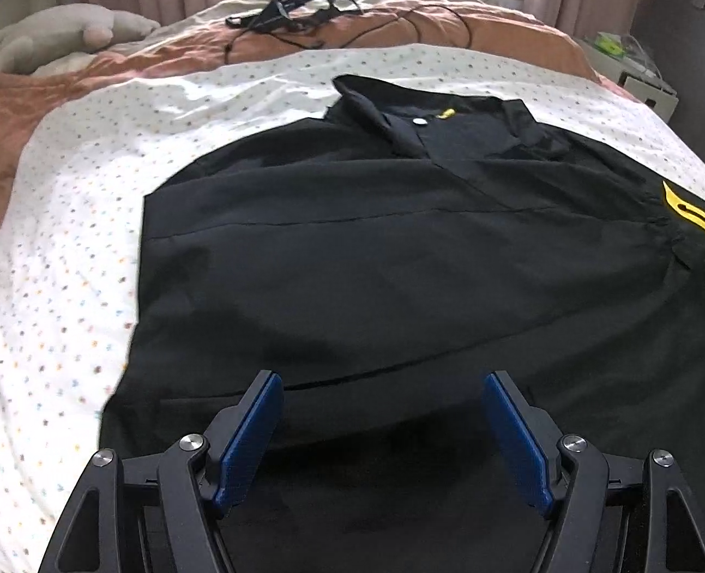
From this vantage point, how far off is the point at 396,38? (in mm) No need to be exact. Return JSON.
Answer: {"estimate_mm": 422}
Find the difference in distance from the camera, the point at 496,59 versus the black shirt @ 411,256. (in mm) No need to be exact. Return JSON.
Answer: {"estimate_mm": 205}
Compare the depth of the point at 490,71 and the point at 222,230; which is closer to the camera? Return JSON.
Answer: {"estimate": "point at 222,230"}
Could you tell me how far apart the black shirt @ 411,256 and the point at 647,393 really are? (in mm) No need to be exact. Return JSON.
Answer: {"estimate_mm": 199}
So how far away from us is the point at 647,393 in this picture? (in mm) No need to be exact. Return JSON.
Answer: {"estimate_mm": 153}
